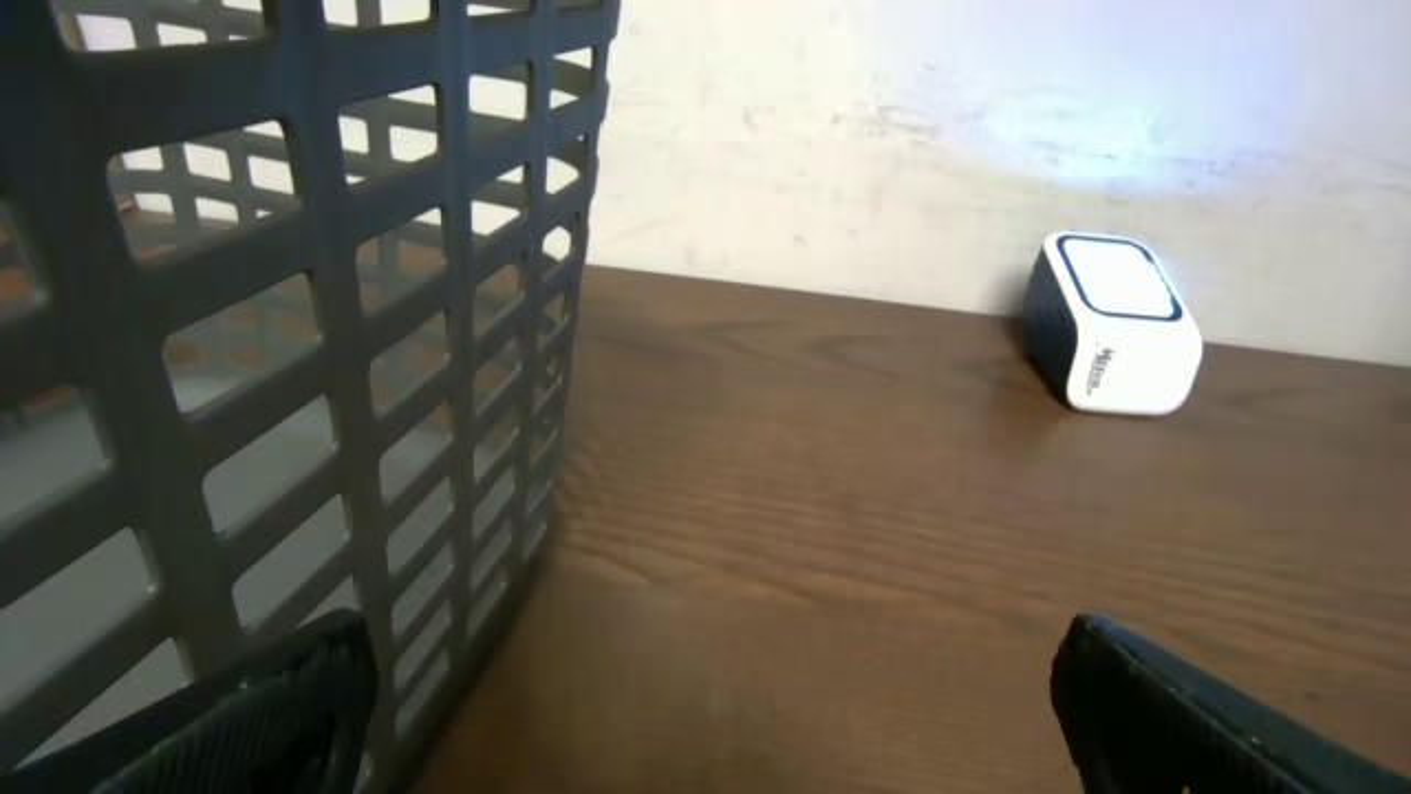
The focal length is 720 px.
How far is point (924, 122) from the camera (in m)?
0.539
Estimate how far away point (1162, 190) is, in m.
0.544
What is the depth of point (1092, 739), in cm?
8.7
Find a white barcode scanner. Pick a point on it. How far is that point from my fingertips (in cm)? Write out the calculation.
Where the fingertips would meet: at (701, 652), depth ~ 9.5 cm
White barcode scanner: at (1110, 327), depth ~ 45.4 cm
Ahead = object depth - fingertip depth = 45.4 - 9.5 = 35.9 cm
Right of the fingertips ~ 25.7 cm
Down from the fingertips ~ -7.9 cm
Straight-line distance = sqrt(ahead**2 + right**2 + down**2) = sqrt(35.9**2 + 25.7**2 + (-7.9)**2) = 44.9 cm
